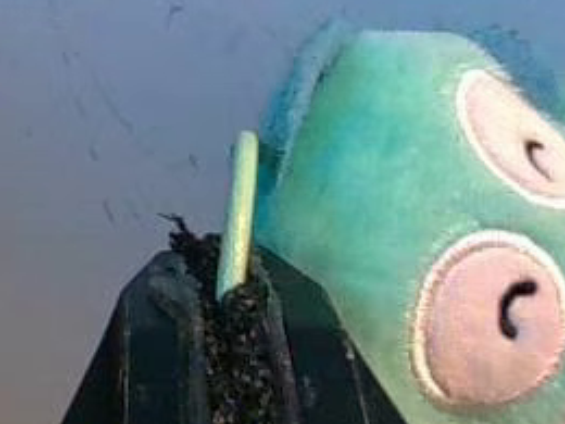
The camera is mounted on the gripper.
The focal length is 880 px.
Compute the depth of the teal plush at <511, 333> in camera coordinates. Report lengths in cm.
approximately 11.6 centimetres

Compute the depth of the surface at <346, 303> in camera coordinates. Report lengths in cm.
approximately 11.1 centimetres

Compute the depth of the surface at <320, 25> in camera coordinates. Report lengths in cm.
approximately 18.3 centimetres

